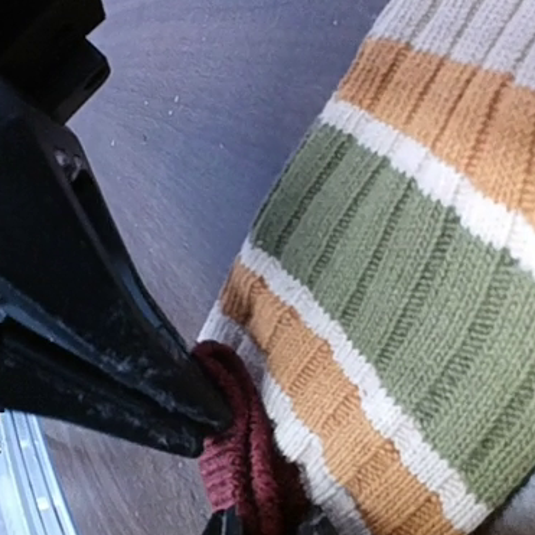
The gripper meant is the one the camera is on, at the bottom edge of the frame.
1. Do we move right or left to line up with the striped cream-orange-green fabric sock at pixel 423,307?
right
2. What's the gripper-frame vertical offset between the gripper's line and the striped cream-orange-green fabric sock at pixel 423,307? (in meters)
up 0.050
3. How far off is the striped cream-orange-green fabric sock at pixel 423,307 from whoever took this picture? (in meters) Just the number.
0.078
